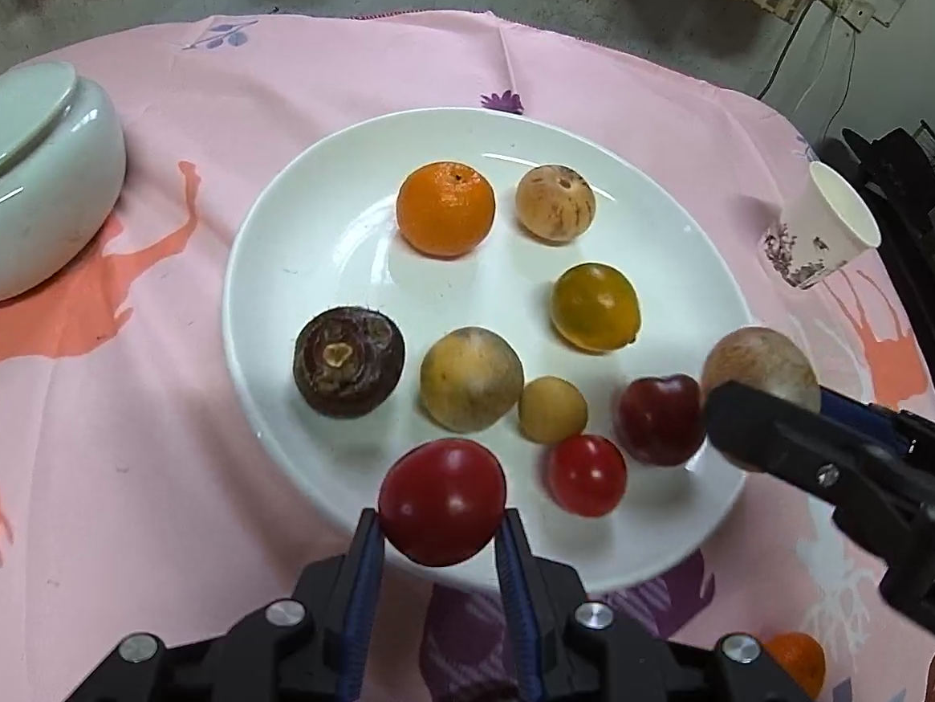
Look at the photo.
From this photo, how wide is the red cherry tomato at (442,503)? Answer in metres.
It measures about 0.032 metres.
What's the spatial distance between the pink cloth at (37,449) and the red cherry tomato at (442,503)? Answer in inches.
7.1 inches
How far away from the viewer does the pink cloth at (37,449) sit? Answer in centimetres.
16.0 centimetres.
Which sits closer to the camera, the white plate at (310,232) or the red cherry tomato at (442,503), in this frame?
Looks like the red cherry tomato.
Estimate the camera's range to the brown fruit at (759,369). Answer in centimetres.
I'd say 11.4 centimetres.
